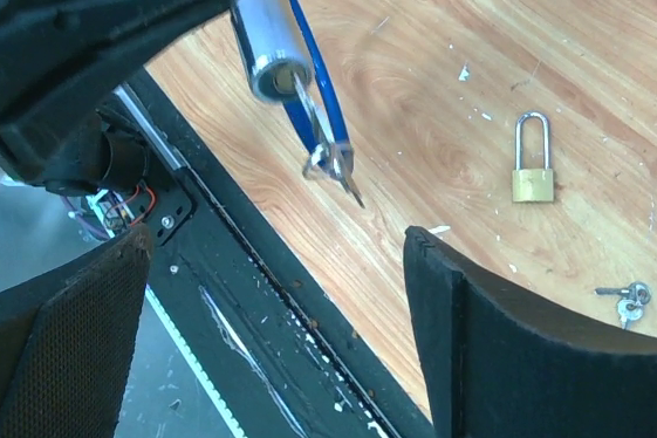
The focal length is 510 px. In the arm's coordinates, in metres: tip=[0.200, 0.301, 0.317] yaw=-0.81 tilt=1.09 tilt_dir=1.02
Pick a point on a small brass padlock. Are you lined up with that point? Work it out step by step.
Small brass padlock: pixel (532, 178)
Spot straight below the gripper: (452, 249)
Offset right in the image ≈ 0.066 m
Offset up in the image ≈ 0.053 m
Image right, in the arm's axes = (cos(yaw), sin(yaw)) = (cos(-0.81), sin(-0.81)) = (0.689, -0.724)
Image up, in the arm's axes = (-sin(yaw), cos(yaw)) = (0.724, 0.689)
Move = offset right · image right + offset up · image up = 0.066 · (0.689, -0.724) + 0.053 · (0.724, 0.689) = (0.084, -0.011) m
New position = tip + move = (0.200, 0.301) + (0.084, -0.011) = (0.284, 0.290) m
Distance to move = √(0.084² + (-0.011)²) = 0.085 m
Lined up (within 0.02 m)? 0.085 ≥ 0.02, so no
